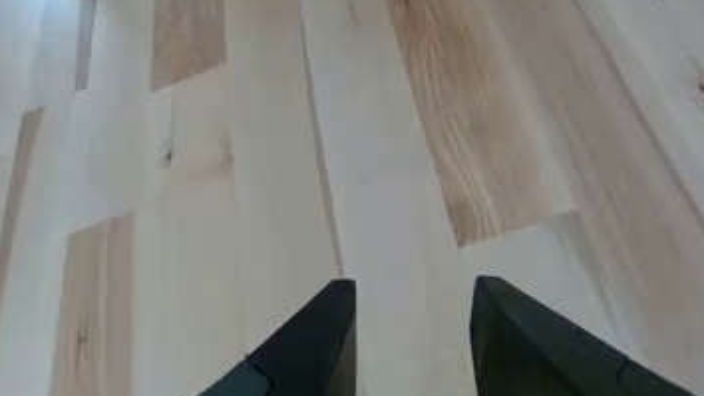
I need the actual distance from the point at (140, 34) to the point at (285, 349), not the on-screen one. 34.2 centimeters.
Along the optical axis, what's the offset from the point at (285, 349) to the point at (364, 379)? 14.2 centimeters.
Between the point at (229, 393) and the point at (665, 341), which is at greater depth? The point at (665, 341).
